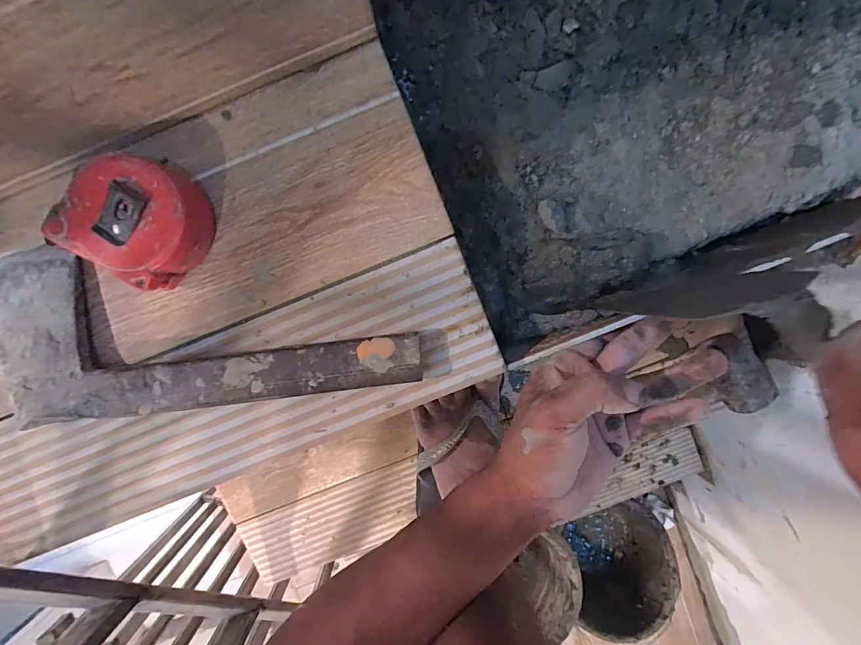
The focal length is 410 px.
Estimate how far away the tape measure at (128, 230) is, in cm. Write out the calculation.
Edge pixels: (70, 181), (209, 252)
Real size ≈ 9.8 cm
Apparent size = sqrt((209 - 70)^2 + (252 - 181)^2) = 156 px
Distance = focal length * real size / apparent size = 410 * 9.8 / 156 = 25.8 cm
